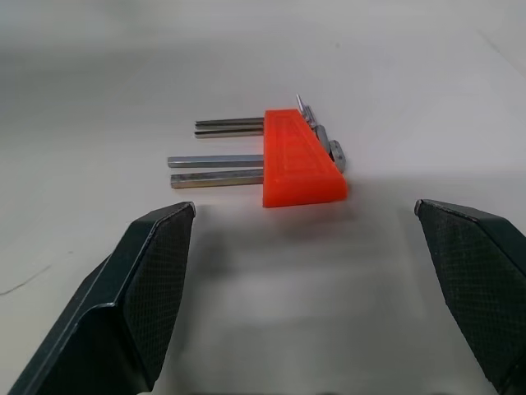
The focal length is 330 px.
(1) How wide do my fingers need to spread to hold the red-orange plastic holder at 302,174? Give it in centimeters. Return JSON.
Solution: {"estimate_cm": 2.3}
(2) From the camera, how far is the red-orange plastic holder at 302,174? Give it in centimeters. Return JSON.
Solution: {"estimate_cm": 10.8}
